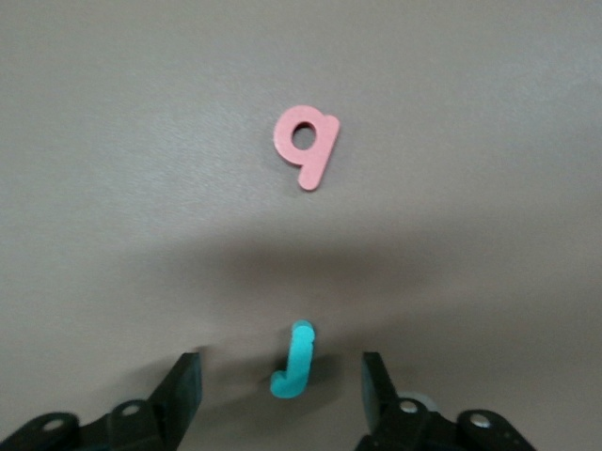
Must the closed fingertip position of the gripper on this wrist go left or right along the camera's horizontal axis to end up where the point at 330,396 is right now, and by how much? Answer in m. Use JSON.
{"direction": "right", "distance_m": 0.022}

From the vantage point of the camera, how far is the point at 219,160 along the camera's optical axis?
15.6 cm

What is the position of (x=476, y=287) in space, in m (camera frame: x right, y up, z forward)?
(0.080, -0.027, 0.167)

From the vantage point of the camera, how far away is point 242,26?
0.505 feet

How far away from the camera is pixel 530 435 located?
0.17 m

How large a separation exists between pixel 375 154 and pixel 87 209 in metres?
0.13

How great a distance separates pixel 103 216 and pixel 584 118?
0.723ft

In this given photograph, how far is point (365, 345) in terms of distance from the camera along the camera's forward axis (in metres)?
0.17

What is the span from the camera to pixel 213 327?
0.16 meters

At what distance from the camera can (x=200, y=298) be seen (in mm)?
158

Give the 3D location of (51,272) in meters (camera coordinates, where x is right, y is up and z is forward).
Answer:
(-0.106, -0.018, 0.152)

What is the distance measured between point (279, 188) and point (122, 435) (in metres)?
0.10

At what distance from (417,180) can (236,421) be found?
0.14 m

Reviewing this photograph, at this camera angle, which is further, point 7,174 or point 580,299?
point 580,299

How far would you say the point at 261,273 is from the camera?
16.0 cm

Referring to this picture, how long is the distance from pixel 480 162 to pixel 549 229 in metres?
0.05

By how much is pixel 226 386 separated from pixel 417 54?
0.558 feet

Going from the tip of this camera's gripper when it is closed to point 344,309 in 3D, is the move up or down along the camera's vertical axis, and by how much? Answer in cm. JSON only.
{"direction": "up", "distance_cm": 2.6}

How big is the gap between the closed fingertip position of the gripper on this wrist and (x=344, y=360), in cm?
2.9

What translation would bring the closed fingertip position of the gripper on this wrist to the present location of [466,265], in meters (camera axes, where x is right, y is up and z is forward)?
(0.085, 0.046, 0.002)

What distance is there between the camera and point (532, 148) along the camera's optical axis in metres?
0.17

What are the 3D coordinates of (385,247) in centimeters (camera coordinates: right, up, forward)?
(3.6, -0.8, 16.4)

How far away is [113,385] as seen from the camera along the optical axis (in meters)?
0.16

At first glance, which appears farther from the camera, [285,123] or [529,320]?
[529,320]
